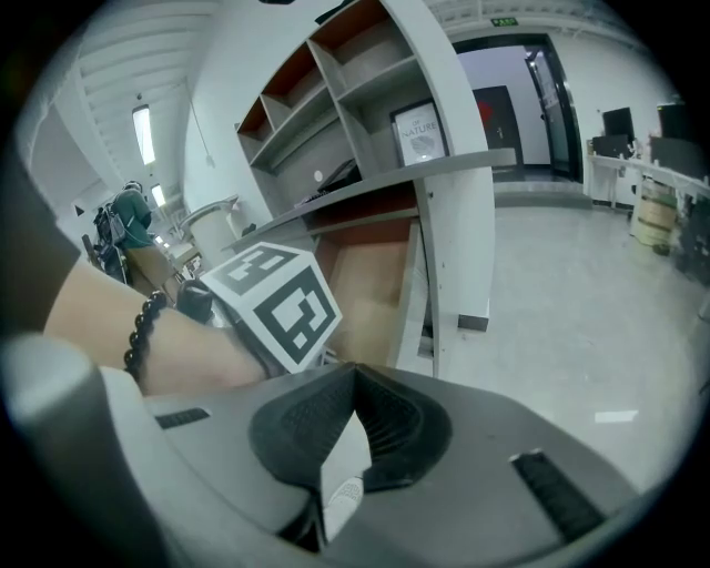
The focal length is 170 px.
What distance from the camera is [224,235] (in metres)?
1.027

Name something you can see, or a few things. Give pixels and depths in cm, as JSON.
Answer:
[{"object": "drawer", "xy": [373, 277], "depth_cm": 26.9}]

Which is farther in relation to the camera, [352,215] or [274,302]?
[352,215]

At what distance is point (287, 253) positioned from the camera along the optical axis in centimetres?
11.5

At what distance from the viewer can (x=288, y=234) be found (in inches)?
13.46

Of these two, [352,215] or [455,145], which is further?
[455,145]

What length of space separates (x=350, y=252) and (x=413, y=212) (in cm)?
16.5

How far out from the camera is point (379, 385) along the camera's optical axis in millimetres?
78

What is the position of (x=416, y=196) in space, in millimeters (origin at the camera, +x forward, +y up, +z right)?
(165, 89, 65)

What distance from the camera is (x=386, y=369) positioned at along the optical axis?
0.095 meters

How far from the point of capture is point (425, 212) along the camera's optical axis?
0.559 feet

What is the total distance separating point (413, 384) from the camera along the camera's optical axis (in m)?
0.074

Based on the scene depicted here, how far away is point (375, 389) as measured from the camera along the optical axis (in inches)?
3.20

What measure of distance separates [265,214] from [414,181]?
123.4 cm

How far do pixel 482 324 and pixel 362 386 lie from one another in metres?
0.808

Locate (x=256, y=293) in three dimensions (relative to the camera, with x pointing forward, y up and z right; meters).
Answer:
(0.081, -0.008, -0.053)

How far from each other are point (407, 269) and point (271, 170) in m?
1.000

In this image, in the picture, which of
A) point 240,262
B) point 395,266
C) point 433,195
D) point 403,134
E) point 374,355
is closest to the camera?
point 240,262
